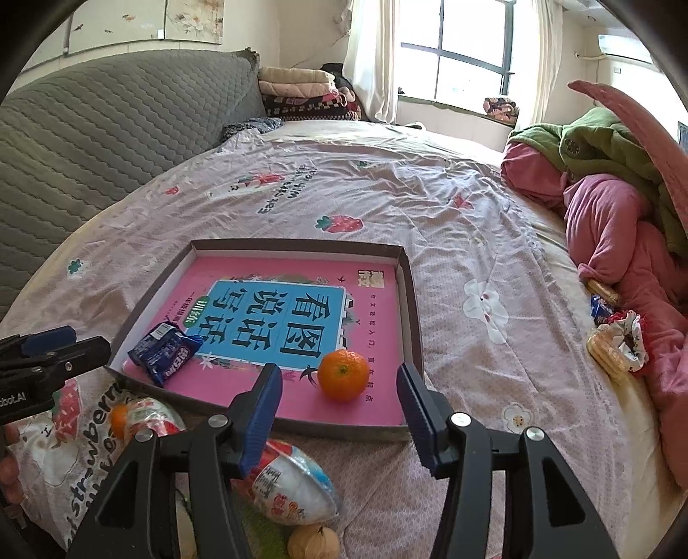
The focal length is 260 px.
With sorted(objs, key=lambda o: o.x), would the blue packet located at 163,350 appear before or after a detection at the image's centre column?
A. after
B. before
B
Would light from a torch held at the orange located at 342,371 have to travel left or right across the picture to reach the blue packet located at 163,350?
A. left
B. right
A
